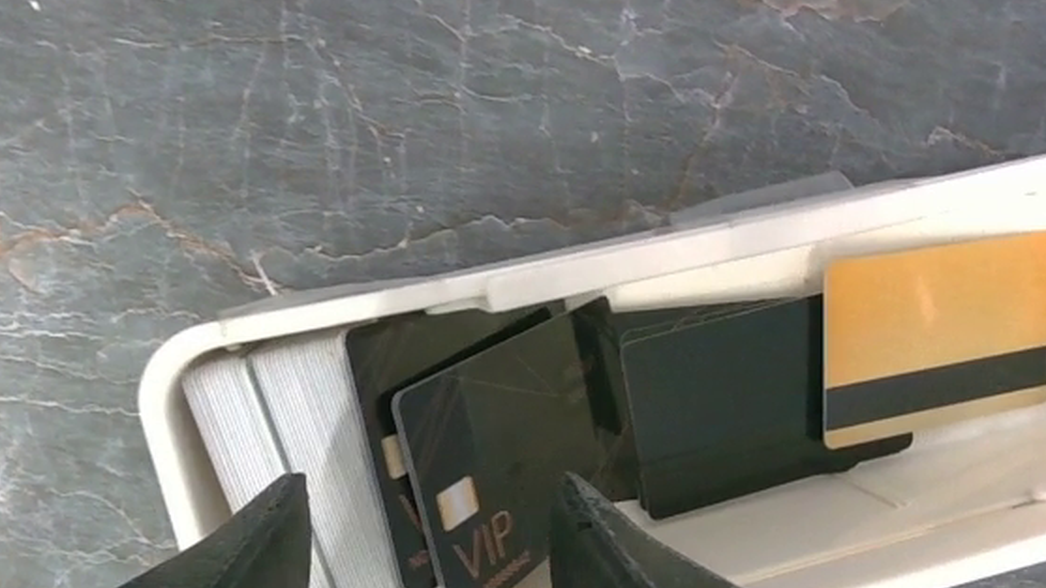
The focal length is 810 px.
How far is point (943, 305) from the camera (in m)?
0.237
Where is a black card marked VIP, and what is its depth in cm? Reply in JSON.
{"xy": [500, 468], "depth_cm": 18.3}
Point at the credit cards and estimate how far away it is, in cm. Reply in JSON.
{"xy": [716, 395], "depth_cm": 22.9}
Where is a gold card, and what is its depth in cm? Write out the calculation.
Position in the image: (943, 331)
Opposite edges: (928, 244), (953, 421)
Size in pixels = √((953 − 928)² + (421 − 244)²) = 179 px
Actual size ≈ 5.5 cm
Distance = focal length × actual size / size in pixels = 810 × 5.5 / 179 = 24.9 cm
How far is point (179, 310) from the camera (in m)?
0.211
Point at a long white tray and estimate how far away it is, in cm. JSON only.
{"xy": [203, 340], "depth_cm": 15.5}
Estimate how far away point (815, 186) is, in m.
0.232
